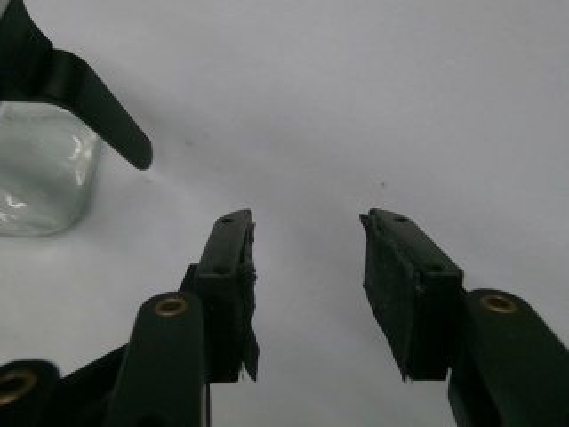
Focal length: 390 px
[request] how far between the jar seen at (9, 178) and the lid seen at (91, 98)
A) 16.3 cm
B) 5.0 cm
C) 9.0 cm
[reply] C) 9.0 cm
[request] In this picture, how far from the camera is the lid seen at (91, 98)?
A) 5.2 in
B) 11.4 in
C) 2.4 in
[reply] A) 5.2 in
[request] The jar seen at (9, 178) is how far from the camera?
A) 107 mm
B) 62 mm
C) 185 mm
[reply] C) 185 mm
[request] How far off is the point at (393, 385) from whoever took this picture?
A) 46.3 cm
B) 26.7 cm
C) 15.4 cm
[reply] C) 15.4 cm
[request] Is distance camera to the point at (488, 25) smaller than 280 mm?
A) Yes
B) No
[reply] A) Yes
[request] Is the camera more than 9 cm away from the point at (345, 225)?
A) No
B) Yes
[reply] B) Yes
